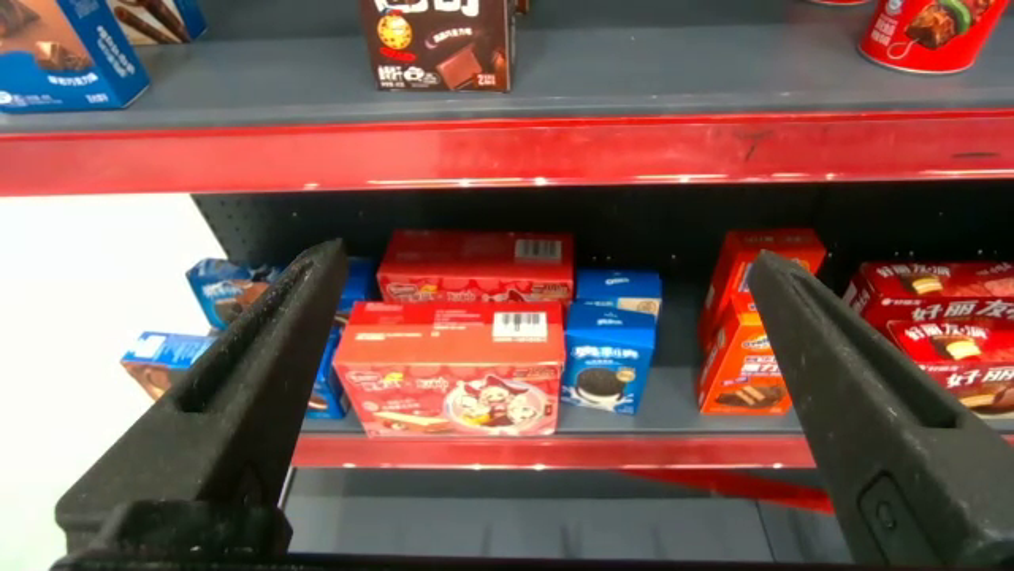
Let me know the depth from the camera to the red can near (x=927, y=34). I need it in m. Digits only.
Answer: 0.325
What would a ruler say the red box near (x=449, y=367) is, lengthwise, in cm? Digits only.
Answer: 23.6
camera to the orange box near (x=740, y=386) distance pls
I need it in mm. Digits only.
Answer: 598
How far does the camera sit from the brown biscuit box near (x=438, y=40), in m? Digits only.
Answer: 0.319
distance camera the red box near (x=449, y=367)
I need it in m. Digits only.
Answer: 0.535
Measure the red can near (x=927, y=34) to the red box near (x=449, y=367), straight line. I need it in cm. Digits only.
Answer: 45.9
